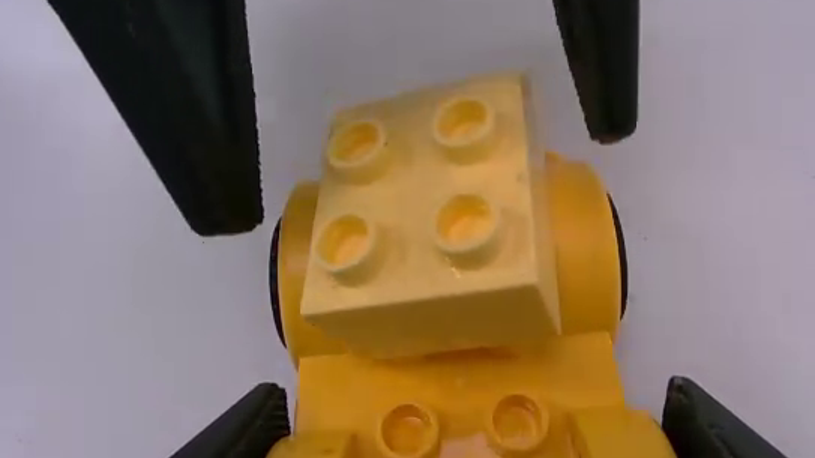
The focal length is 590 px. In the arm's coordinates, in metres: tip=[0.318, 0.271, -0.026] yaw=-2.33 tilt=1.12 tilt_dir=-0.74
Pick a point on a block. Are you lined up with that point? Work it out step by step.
Block: at (433, 257)
Spot straight below the gripper: (474, 416)
Offset right in the image ≈ -0.004 m
Offset up in the image ≈ 0.010 m
Image right, in the arm's axes = (cos(yaw), sin(yaw)) = (cos(-2.33), sin(-2.33)) = (-0.688, -0.725)
Image up, in the arm's axes = (-sin(yaw), cos(yaw)) = (0.725, -0.688)
Move = offset right · image right + offset up · image up = -0.004 · (-0.688, -0.725) + 0.010 · (0.725, -0.688) = (0.010, -0.004) m
New position = tip + move = (0.318, 0.271) + (0.010, -0.004) = (0.328, 0.267) m
Distance to move = √(0.010² + (-0.004)²) = 0.011 m
Lined up (within 0.02 m)? 0.011 < 0.02, so yes
